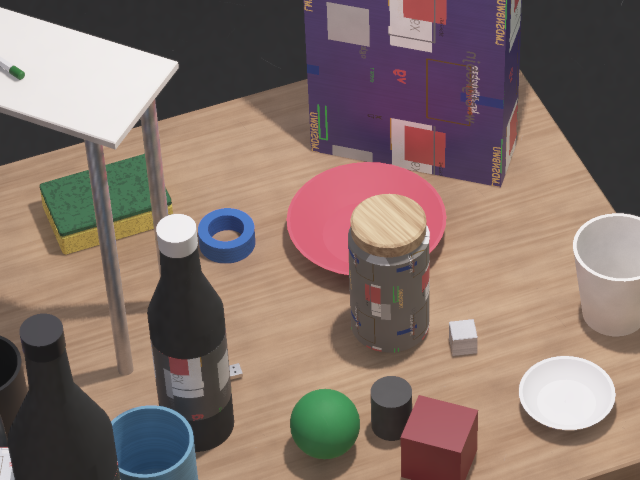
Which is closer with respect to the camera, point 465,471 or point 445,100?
point 465,471

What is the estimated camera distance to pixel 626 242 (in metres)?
1.979

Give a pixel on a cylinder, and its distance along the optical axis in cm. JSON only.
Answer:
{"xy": [390, 407], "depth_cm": 187.9}

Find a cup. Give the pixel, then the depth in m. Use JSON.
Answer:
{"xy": [609, 273], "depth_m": 2.001}

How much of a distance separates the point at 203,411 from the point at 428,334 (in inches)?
8.87

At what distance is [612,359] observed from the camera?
1962 millimetres

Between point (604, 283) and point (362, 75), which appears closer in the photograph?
point (604, 283)

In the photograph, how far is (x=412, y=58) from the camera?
79.77 inches

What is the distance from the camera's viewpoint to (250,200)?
2106 millimetres

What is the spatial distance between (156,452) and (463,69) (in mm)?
430

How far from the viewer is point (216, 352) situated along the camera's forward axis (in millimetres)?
1835

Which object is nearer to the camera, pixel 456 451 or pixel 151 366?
pixel 456 451

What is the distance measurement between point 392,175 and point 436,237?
8.9cm

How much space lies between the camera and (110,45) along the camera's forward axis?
1830 millimetres

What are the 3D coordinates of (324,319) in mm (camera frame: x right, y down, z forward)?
(4, 68, 2003)

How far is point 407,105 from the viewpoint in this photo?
206.8 centimetres

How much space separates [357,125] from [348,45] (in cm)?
9.4

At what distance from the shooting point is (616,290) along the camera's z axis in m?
1.924

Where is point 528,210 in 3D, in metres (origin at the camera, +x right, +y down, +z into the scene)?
(0.186, -0.026, 2.086)
